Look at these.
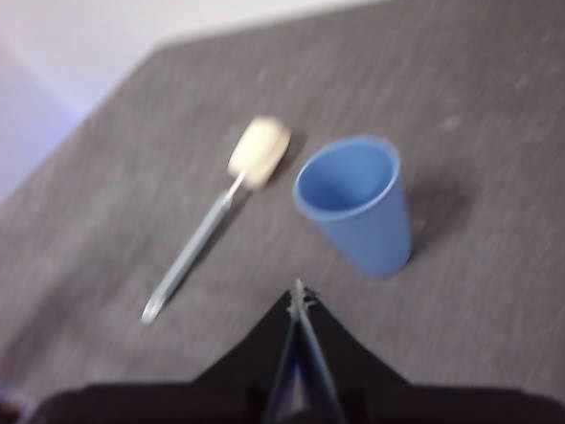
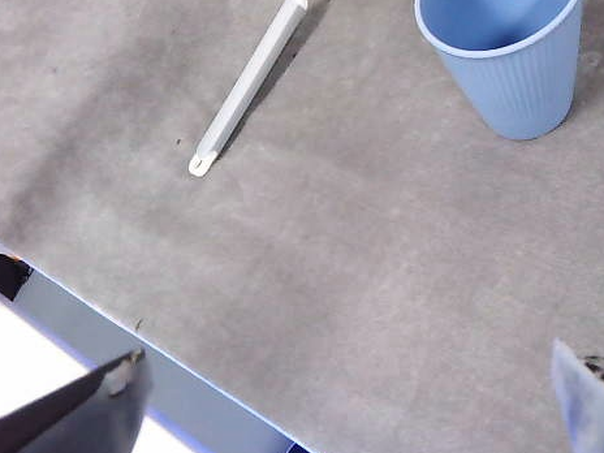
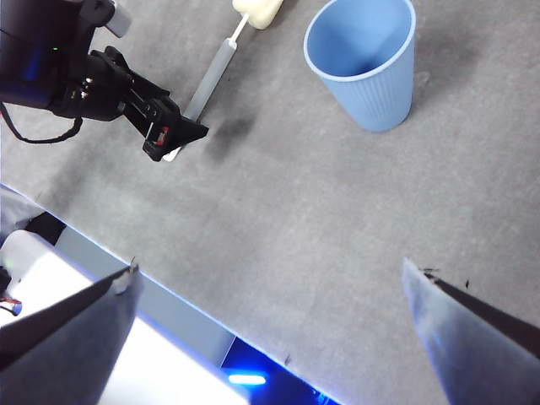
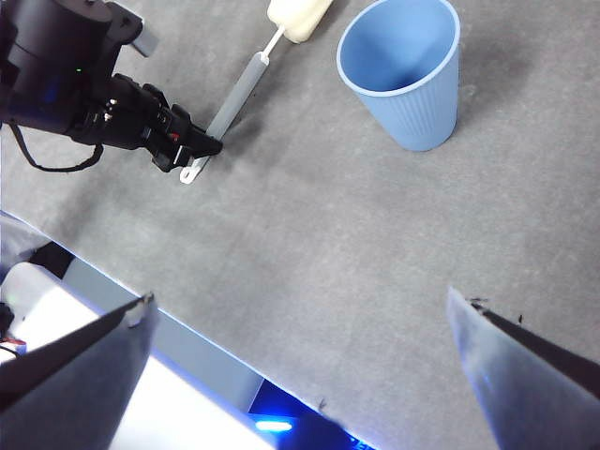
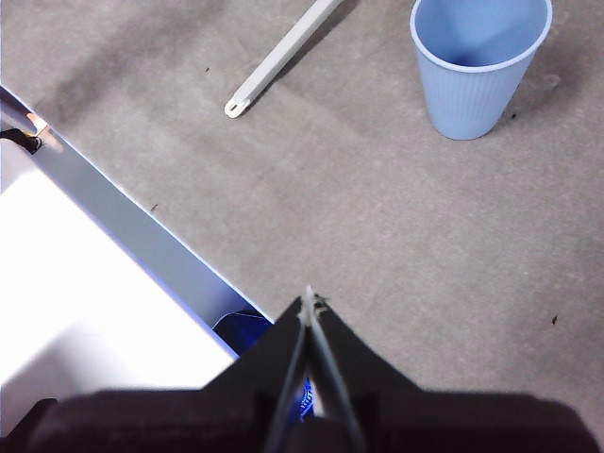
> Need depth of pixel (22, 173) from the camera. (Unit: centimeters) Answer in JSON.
{"answer_cm": 46.0}
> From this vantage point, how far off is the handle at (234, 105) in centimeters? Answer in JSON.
{"answer_cm": 42.2}
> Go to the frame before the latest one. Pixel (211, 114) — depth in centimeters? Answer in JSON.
{"answer_cm": 49.2}
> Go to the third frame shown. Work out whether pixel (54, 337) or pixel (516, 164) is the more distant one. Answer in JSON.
{"answer": "pixel (516, 164)"}
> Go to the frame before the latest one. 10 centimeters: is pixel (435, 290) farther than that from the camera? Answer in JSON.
{"answer": true}
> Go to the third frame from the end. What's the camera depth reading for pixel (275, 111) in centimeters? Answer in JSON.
{"answer_cm": 42.8}
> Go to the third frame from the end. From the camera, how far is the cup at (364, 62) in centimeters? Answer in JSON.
{"answer_cm": 35.3}
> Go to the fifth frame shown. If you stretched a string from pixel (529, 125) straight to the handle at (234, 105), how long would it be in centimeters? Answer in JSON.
{"answer_cm": 26.6}
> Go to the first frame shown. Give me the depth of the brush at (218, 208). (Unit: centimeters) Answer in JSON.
{"answer_cm": 52.2}
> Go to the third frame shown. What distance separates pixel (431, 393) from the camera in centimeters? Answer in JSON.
{"answer_cm": 28.8}
